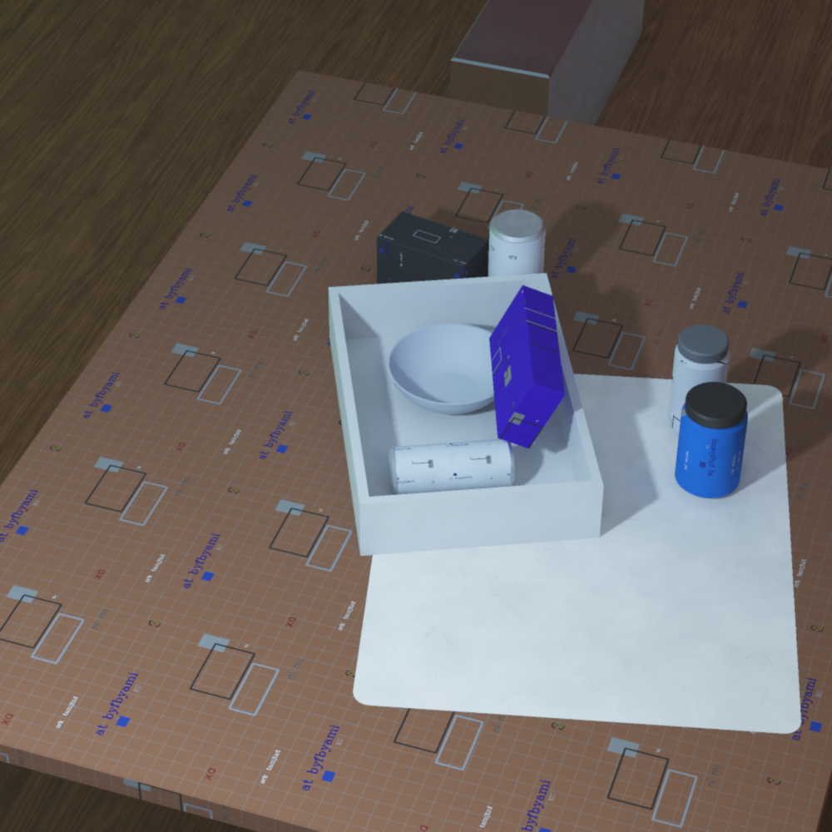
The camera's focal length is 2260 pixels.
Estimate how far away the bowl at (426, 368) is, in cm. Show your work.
Actual size ≈ 12.6 cm
Edge pixels: (388, 370), (491, 367)
Apparent size = √((491 - 388)² + (370 - 367)²) = 103 px
Depth = focal length × actual size / apparent size = 2260 × 12.6 / 103 = 276.5 cm
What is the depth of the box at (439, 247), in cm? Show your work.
Actual size ≈ 13.5 cm
Edge pixels: (377, 247), (487, 247)
Apparent size = 487 - 377 = 110 px
Depth = focal length × actual size / apparent size = 2260 × 13.5 / 110 = 277.4 cm
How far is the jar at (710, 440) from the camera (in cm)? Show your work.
Actual size ≈ 12.9 cm
Edge pixels: (704, 497), (718, 382)
Apparent size = √((718 - 704)² + (497 - 382)²) = 116 px
Depth = focal length × actual size / apparent size = 2260 × 12.9 / 116 = 251.3 cm
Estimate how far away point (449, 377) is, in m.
2.648
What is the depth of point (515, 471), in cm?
252.9
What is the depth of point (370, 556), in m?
2.428
